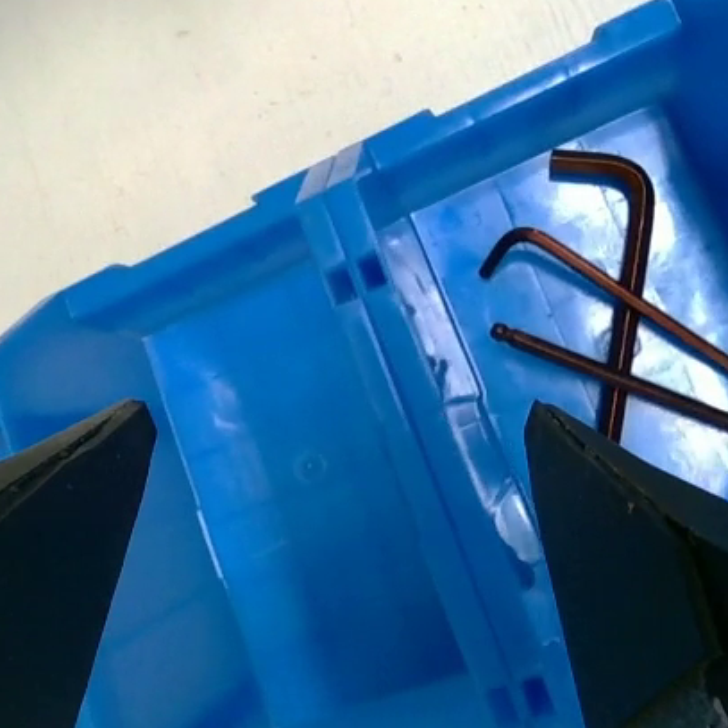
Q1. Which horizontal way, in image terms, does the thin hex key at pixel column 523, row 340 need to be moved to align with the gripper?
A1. left

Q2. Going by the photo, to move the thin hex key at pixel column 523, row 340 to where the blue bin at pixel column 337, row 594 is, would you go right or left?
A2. left

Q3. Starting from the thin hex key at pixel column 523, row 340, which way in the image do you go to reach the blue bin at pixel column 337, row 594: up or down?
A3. down

